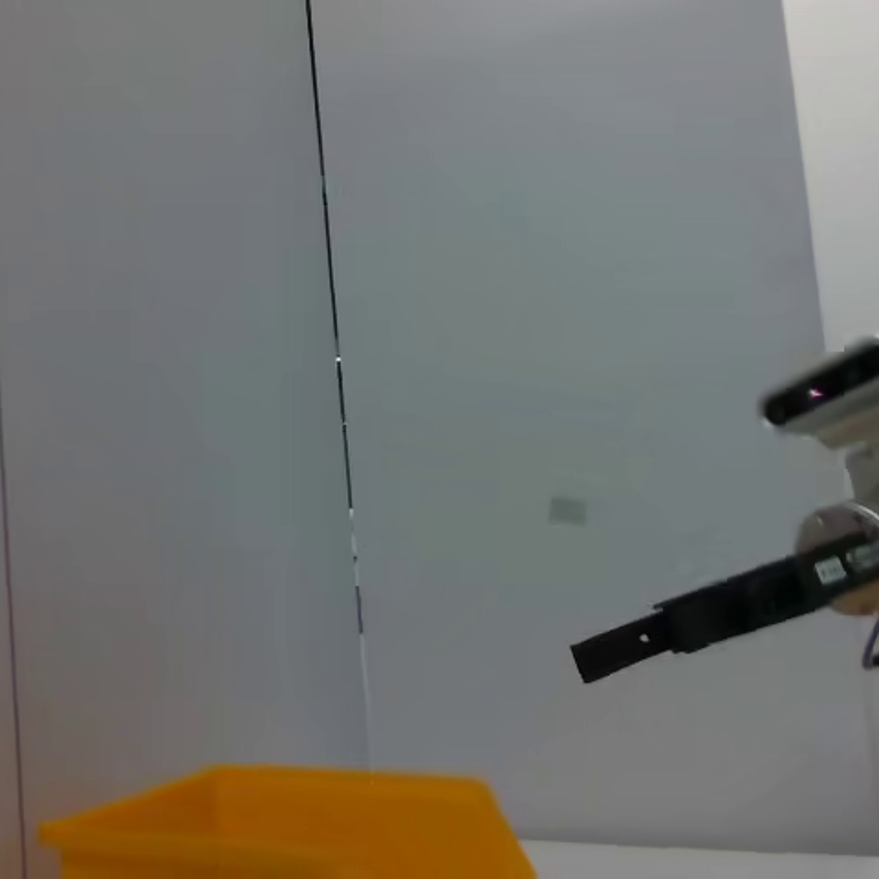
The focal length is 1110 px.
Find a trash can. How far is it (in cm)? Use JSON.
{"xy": [286, 826], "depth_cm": 63.9}
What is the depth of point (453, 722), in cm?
94.0
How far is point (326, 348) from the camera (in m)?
1.00
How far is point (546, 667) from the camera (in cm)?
90.8
